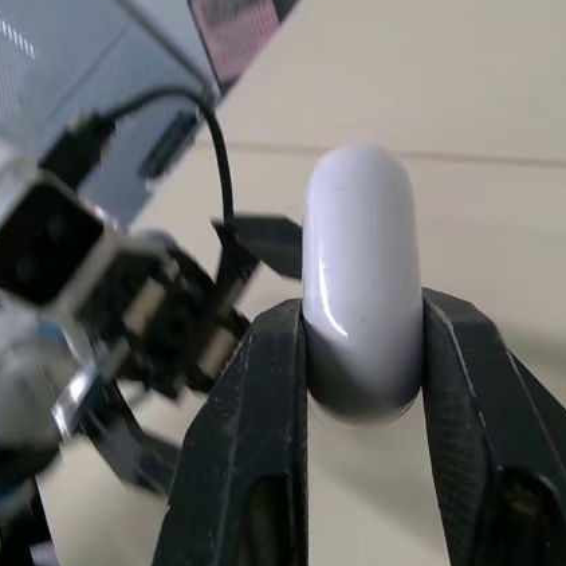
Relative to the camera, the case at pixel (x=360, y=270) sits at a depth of 9 centimeters.
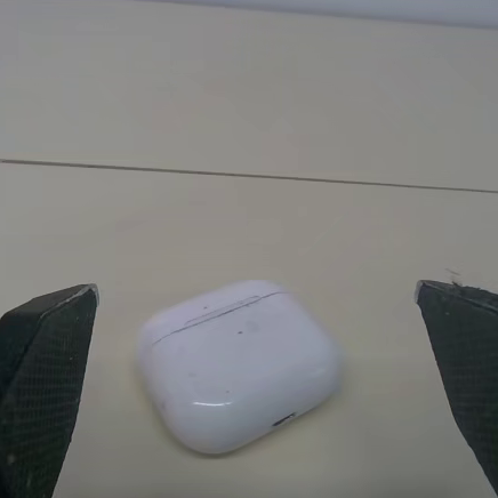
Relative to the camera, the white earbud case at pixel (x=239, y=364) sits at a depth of 13 centimeters.
